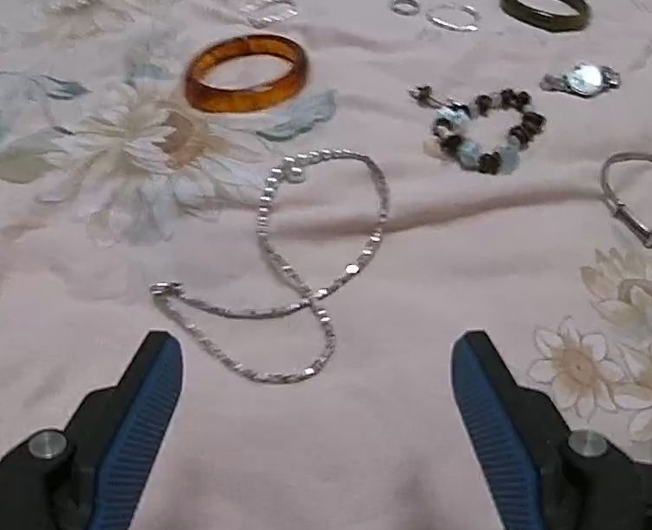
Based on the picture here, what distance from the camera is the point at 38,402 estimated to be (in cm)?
17.8

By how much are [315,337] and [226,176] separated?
9.3 cm

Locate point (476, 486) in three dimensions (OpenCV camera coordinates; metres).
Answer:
(0.050, 0.075, 0.161)

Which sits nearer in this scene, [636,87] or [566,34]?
[636,87]

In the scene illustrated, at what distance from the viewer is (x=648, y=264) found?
8.22 inches

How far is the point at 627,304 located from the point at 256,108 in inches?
8.31

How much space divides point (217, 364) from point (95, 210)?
10.1 centimetres

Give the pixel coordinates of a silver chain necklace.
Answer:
[317,256]

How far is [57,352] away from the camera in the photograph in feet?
0.627

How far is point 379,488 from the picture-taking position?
163 millimetres

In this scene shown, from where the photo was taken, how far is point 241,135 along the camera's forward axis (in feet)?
0.865

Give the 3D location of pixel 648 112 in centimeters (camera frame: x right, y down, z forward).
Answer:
(19.9, -8.7, 27.1)

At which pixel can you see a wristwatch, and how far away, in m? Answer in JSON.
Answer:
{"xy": [582, 79], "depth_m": 0.291}

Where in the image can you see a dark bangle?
(546, 6)

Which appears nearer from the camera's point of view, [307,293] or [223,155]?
[307,293]

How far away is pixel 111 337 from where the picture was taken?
0.650 feet

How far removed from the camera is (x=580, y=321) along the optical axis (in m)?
0.195

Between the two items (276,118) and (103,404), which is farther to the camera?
(276,118)

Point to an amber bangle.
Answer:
(246,72)

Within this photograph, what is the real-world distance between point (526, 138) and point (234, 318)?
0.174m

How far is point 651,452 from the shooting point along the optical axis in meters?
0.160

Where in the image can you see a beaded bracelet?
(485,129)
